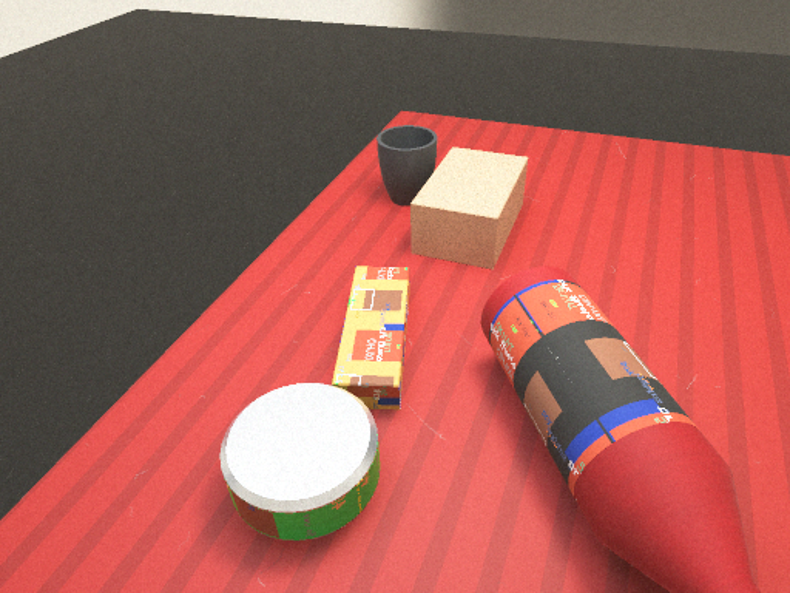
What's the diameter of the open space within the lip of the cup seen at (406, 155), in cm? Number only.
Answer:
4.9
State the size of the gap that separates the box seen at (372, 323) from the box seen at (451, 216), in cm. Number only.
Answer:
4.8
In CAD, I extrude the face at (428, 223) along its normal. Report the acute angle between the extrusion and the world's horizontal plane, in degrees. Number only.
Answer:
0
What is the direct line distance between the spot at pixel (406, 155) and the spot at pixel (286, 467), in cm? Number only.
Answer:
31.8
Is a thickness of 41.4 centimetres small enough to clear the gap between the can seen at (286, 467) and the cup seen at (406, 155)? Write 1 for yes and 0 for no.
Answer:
0
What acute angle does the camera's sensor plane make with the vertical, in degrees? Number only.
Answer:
39
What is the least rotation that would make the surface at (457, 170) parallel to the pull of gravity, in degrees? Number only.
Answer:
90
